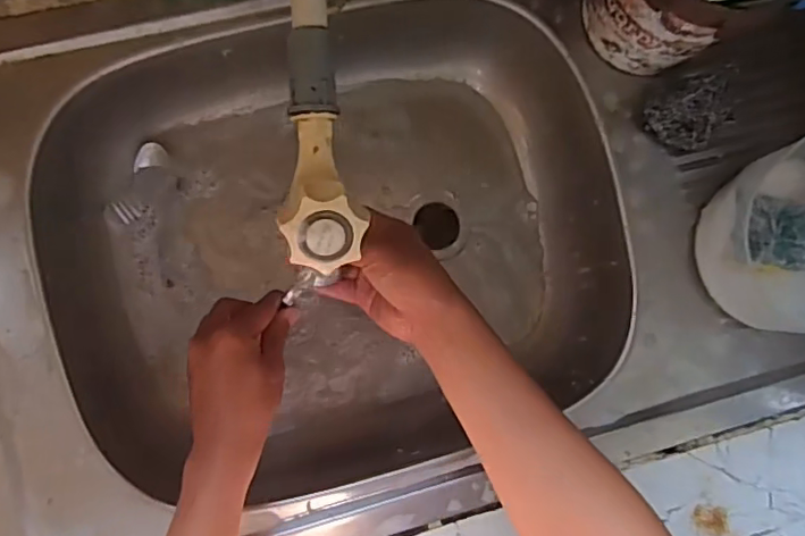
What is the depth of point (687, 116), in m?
0.498
